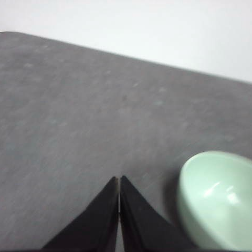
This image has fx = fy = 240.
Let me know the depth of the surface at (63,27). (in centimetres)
Approx. 66.8 cm.

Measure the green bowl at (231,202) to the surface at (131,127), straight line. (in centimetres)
Approx. 18.4 cm.

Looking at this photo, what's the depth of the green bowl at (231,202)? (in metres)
Approx. 0.300 m.

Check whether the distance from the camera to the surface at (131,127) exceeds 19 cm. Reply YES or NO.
YES.

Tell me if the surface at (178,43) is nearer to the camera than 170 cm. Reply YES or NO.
YES.

